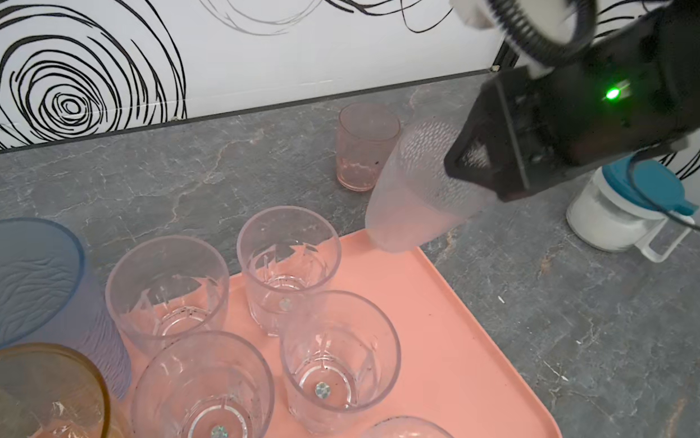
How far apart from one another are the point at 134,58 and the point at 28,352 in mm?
434

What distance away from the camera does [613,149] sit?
8.49 inches

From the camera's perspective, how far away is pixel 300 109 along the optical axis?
593 mm

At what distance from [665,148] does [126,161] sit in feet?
1.649

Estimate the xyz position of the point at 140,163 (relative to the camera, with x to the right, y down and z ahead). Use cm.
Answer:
(-26.5, -6.4, 45.8)

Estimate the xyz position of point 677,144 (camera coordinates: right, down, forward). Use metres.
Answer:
(0.157, -0.032, 0.205)

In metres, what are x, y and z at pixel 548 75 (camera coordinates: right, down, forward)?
(0.107, -0.072, 0.229)

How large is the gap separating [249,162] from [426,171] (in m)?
0.272

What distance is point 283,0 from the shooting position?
1.786 ft

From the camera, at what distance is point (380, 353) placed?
286 millimetres

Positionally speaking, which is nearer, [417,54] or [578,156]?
[578,156]

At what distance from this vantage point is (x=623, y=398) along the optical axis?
0.373 meters

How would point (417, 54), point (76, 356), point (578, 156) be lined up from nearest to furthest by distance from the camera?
point (76, 356), point (578, 156), point (417, 54)

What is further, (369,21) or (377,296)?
(369,21)

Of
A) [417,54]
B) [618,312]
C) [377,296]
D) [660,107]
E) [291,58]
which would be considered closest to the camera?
[660,107]

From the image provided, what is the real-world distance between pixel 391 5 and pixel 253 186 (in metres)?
0.364

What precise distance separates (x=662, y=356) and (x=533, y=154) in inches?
13.19

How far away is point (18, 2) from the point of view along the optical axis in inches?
15.77

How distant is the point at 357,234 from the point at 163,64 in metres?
0.346

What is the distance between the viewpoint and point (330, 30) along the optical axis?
1.988ft

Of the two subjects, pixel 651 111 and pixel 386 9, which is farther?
pixel 386 9

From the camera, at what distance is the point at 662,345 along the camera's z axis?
42.4cm

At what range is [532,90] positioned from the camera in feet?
0.759
